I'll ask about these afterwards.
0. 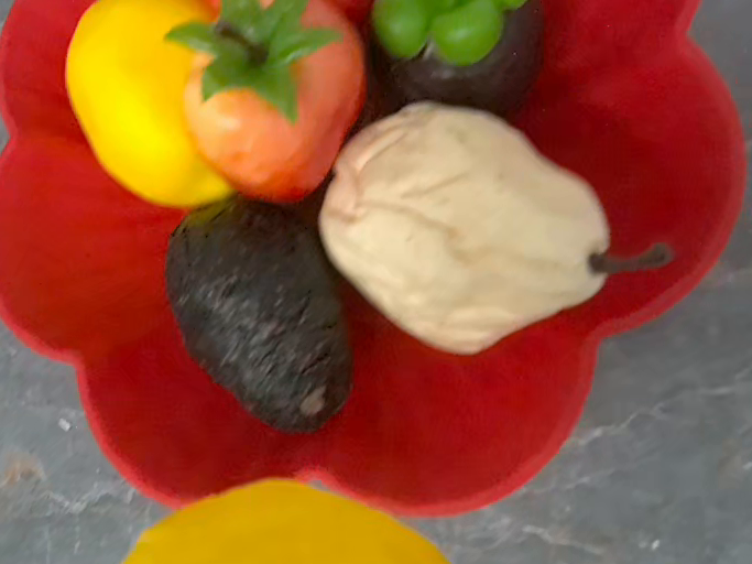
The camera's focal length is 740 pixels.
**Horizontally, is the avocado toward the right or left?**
left

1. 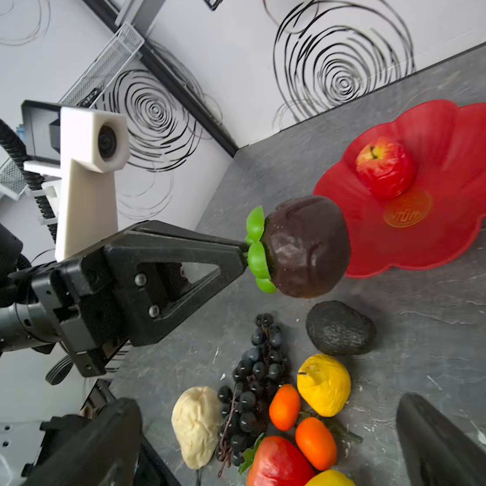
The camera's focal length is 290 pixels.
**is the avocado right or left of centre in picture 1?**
right

